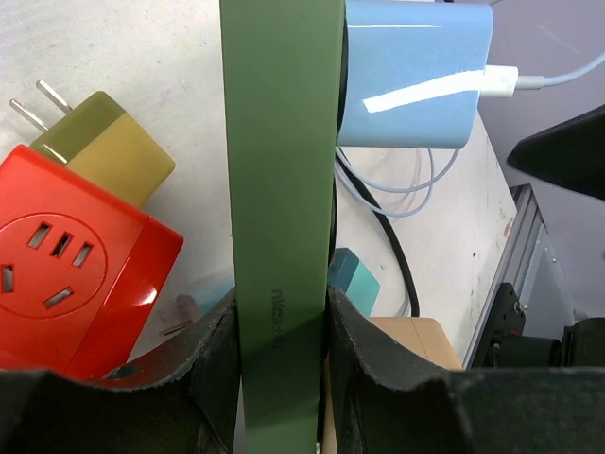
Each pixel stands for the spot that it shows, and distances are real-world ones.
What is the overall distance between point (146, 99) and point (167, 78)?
0.019 meters

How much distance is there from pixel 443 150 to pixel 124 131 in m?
0.344

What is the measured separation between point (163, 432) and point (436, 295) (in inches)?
13.66

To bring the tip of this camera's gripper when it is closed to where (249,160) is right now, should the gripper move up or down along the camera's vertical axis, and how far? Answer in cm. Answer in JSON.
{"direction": "up", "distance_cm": 4.3}

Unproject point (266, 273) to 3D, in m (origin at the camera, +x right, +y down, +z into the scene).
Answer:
(-0.013, 0.013, 0.111)

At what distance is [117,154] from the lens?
0.156 m

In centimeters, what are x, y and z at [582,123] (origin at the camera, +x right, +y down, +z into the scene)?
(12.2, -4.7, 16.2)

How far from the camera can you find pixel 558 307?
0.605m

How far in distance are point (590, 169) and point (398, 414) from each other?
0.601 feet

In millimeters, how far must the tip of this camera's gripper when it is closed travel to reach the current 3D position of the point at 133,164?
88

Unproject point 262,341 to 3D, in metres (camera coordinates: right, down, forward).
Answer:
(-0.015, 0.037, 0.122)

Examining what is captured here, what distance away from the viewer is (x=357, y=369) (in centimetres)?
6.9

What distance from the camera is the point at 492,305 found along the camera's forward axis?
445 millimetres

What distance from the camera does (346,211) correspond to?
290 millimetres

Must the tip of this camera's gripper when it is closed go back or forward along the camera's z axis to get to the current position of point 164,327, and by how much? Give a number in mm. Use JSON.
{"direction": "forward", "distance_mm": 38}

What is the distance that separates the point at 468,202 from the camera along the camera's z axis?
438mm

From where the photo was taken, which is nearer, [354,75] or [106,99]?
[354,75]

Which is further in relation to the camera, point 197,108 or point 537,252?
point 537,252

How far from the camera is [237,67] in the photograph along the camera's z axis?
0.283 feet

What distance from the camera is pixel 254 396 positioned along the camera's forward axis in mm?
132

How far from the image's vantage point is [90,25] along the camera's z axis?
178 millimetres

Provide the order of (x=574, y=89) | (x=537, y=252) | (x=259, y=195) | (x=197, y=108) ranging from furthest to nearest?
(x=537, y=252) > (x=574, y=89) > (x=197, y=108) > (x=259, y=195)

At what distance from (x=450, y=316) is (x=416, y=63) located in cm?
32.9

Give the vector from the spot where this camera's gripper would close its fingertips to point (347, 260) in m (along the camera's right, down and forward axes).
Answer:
(0.034, -0.004, 0.099)

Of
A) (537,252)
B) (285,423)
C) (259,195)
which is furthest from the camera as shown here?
(537,252)

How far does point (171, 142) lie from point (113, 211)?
3.47 inches
